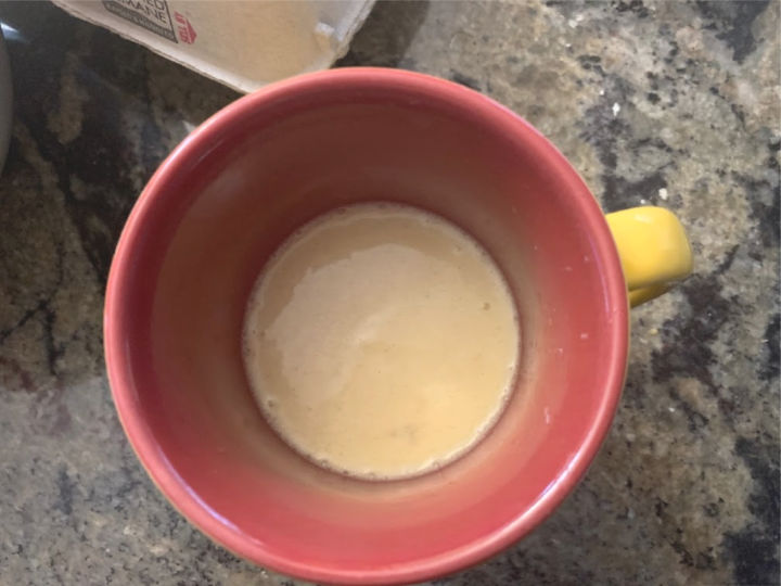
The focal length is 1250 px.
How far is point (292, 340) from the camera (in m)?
0.274
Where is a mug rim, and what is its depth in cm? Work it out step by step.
Position in the image: (122, 328)
Endpoints: (104, 345), (625, 310)
Size in the image = sqrt((625 - 104)**2 + (345 - 310)**2) = 522 px
Physical size ~ 9.2 cm
Distance from the camera = focal length * physical size / size in the image = 1250 * 9.2 / 522 = 22.0 cm
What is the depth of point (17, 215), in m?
0.298
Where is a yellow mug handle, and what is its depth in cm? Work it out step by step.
Position in the image: (650, 251)
Endpoints: (639, 207), (661, 293)
Size in the image = sqrt((661 - 639)**2 + (293 - 207)**2) = 89 px
Physical size ~ 1.6 cm
Distance from the camera = focal length * physical size / size in the image = 1250 * 1.6 / 89 = 22.5 cm
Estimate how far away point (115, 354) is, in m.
0.220
